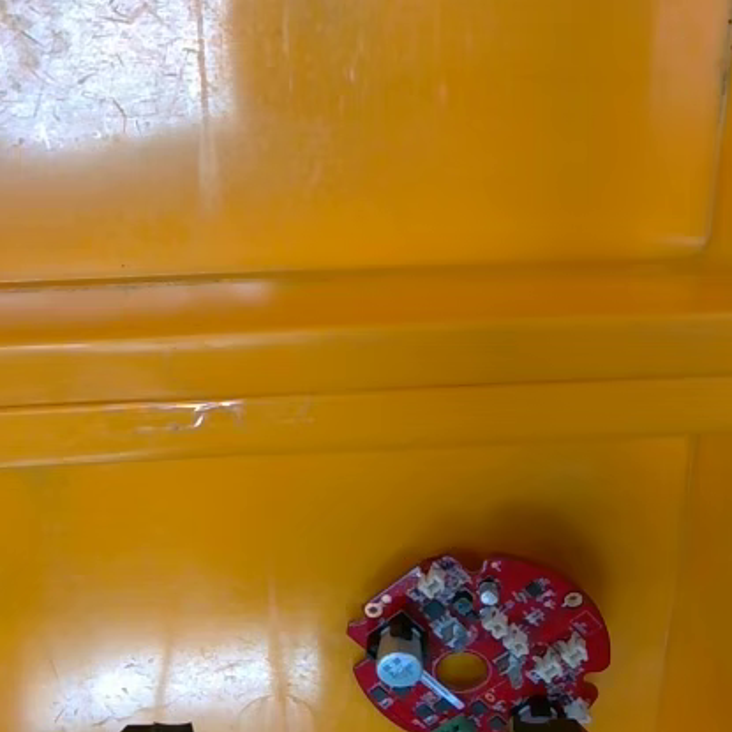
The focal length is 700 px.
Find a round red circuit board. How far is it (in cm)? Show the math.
Position in the image: (537, 628)
Endpoints: (367, 654), (609, 654)
Span in the image = 609 − 367 = 242 px
True span ≈ 8.6 cm
Depth = focal length × true span / span in the image = 700 × 8.6 / 242 = 24.9 cm
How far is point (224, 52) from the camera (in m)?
0.19
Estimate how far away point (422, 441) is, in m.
0.16
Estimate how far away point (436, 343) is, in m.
0.16
